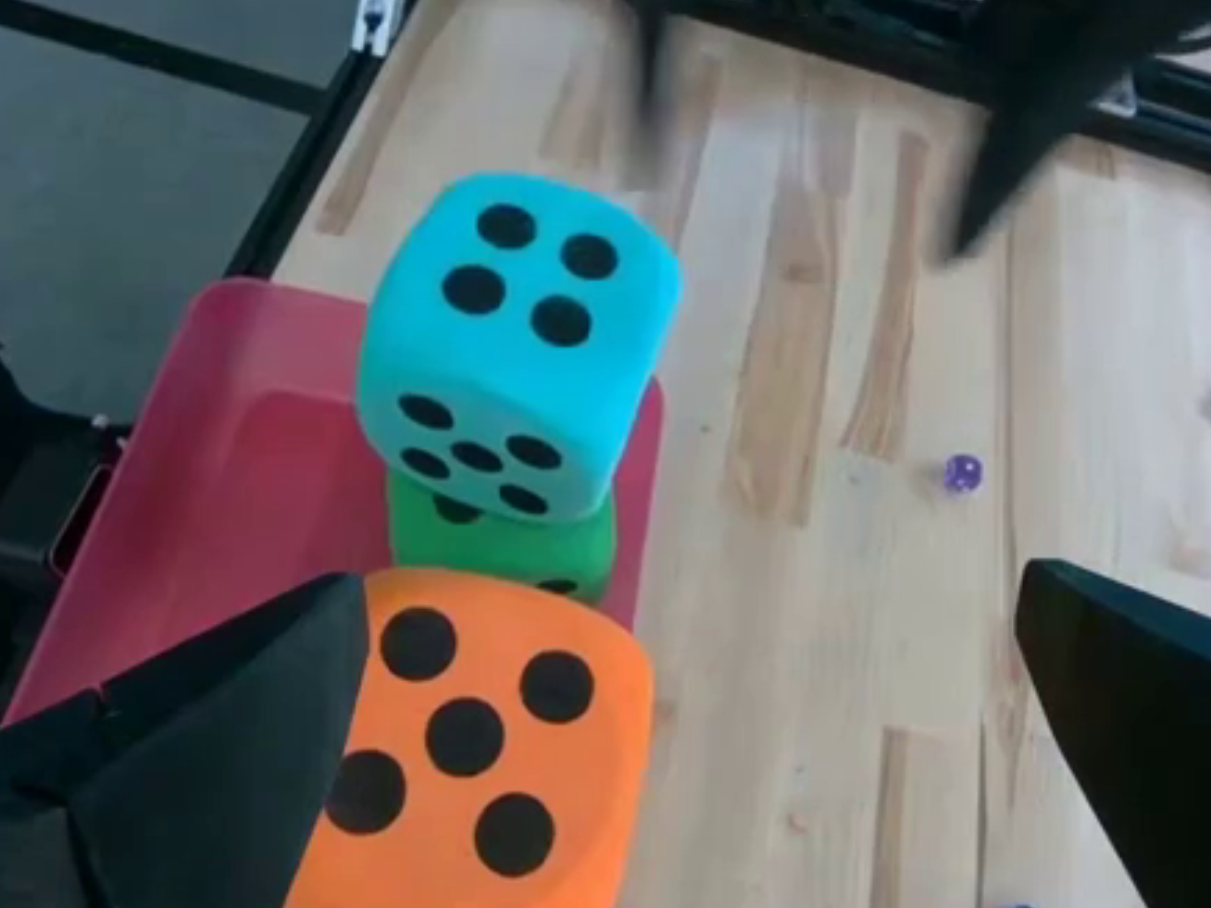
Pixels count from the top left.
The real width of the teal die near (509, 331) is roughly 7.6 centimetres.
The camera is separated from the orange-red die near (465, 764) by 19.3 centimetres.
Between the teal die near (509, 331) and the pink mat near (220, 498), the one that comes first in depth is the teal die.
